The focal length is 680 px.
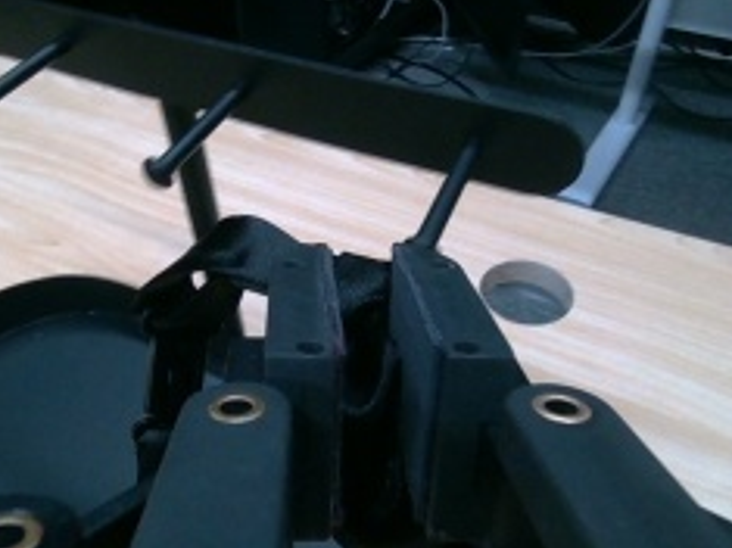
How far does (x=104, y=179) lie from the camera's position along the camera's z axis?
46.4cm

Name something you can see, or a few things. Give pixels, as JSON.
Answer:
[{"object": "black strap", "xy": [353, 316]}]

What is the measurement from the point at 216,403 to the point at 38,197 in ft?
1.440

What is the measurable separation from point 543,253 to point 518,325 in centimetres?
5.7

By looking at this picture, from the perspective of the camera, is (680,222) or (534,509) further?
(680,222)

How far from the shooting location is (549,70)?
5.896ft

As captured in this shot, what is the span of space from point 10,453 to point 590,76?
1.741 metres

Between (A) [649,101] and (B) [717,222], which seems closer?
(B) [717,222]

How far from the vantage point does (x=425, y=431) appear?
8.1 centimetres

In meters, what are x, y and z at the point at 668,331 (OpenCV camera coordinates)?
(0.153, 0.029, 0.359)

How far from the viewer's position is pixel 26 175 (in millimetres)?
468

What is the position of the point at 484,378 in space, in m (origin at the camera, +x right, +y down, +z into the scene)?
(0.013, 0.012, 0.078)

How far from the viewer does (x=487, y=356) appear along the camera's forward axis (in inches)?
3.05

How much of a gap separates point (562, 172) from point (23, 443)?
276mm

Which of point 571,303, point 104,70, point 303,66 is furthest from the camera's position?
point 571,303

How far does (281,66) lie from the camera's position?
175mm

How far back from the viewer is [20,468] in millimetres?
299

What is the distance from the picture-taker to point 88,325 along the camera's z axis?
360mm
